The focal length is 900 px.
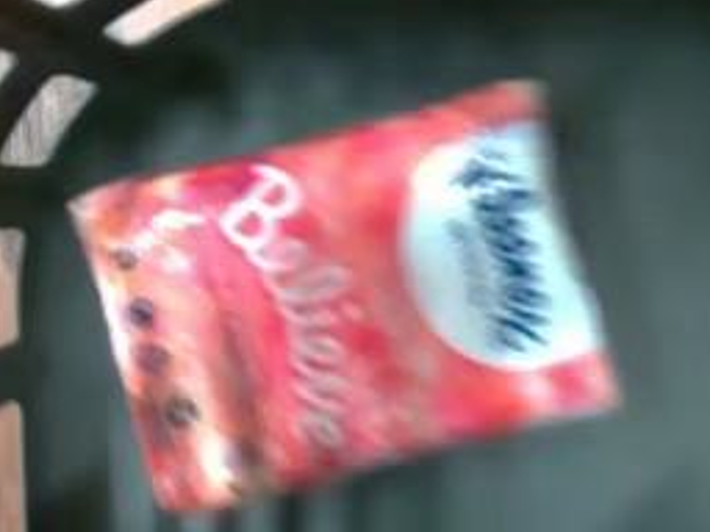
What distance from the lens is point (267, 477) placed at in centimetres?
15.9

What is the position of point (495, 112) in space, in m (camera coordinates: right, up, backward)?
(0.024, 0.027, -0.154)

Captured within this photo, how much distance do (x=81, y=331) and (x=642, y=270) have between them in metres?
0.105

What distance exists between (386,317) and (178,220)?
3.9cm

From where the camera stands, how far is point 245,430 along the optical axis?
0.158 meters

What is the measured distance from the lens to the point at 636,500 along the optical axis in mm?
166

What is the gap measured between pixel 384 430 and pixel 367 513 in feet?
0.078

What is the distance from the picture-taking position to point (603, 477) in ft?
0.545

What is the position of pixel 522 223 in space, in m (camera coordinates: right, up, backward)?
(0.029, 0.007, -0.153)

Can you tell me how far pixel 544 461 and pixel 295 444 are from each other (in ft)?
0.154

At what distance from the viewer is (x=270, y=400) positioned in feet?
0.517

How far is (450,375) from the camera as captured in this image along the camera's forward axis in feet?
0.508

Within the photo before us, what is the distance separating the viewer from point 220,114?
16.6cm

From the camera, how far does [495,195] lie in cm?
15.3

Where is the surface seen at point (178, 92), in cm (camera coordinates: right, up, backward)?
(-3.2, 3.1, -16.6)

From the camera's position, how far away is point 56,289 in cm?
17.3

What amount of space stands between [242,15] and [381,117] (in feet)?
0.101

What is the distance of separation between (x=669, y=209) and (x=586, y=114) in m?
0.023
